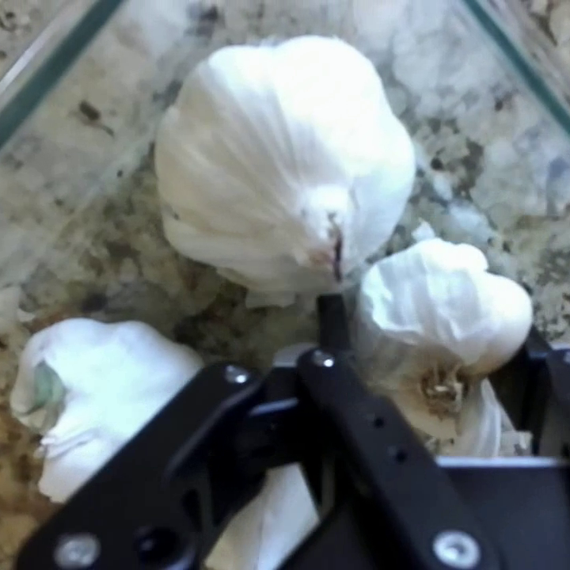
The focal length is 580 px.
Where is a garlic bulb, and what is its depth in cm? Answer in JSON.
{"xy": [286, 149], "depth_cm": 12.0}
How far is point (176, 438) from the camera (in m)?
0.098
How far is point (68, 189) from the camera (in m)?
0.161
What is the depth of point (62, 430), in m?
0.130
